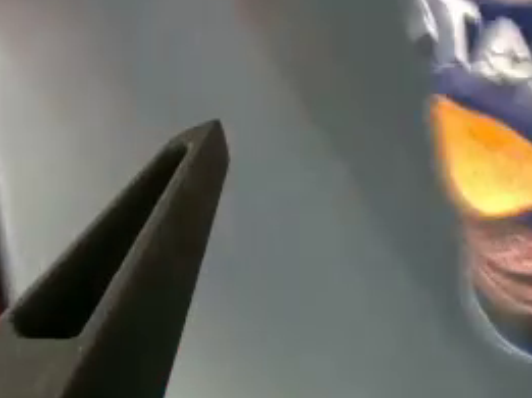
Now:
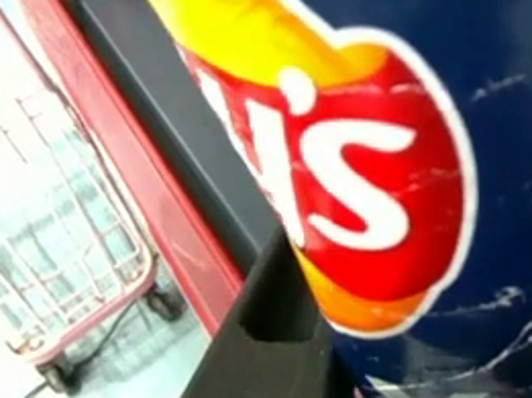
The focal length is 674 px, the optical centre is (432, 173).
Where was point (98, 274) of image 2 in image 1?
hidden
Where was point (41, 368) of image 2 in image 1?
hidden
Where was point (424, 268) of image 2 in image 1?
moved
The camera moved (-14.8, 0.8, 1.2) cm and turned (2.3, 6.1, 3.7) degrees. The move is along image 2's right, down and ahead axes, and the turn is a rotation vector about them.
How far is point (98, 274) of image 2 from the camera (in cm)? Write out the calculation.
In image 1: hidden, so can't triangulate
Depth by eye ≈ 132.2 cm
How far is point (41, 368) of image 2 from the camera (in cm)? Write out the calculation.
In image 1: hidden, so can't triangulate
Depth by eye ≈ 120.6 cm
